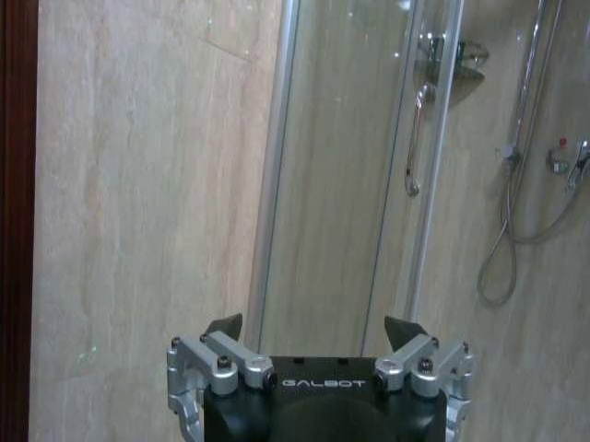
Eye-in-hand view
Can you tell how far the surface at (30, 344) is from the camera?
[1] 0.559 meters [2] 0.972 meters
1
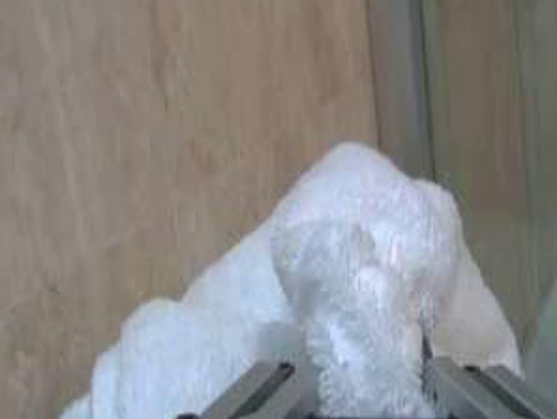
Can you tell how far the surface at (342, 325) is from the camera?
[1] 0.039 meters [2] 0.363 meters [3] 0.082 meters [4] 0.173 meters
4
